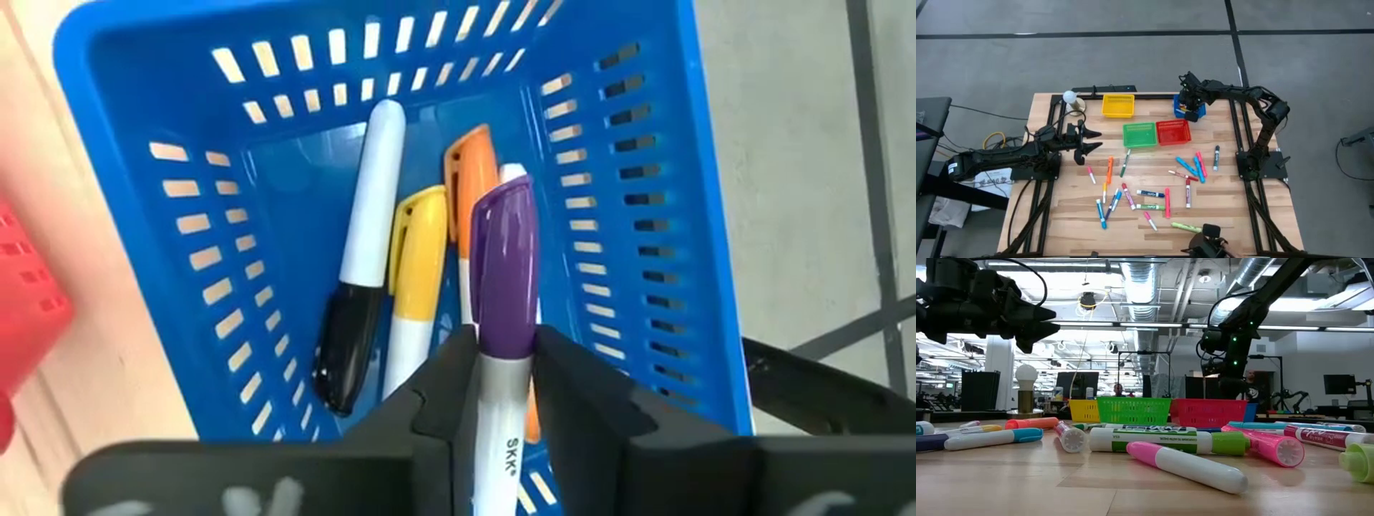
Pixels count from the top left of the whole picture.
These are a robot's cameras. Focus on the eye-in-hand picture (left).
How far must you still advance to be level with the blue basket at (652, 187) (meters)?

0.019 m

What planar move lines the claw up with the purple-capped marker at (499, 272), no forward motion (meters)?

Left by 0.002 m, up by 0.019 m

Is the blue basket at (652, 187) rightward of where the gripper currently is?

Yes

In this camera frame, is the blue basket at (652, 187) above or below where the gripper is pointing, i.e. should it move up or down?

Up

